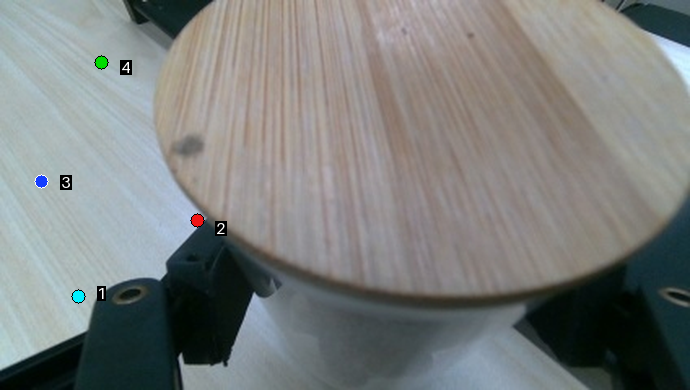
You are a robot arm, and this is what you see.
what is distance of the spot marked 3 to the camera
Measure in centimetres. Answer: 17.7 centimeters
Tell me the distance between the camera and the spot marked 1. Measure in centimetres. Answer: 14.6 centimeters
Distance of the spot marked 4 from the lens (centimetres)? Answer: 23.7 centimeters
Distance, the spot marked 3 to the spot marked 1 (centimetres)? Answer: 7.3 centimeters
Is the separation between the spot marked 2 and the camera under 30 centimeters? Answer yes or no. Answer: Yes
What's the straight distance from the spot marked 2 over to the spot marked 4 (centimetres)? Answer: 15.3 centimeters
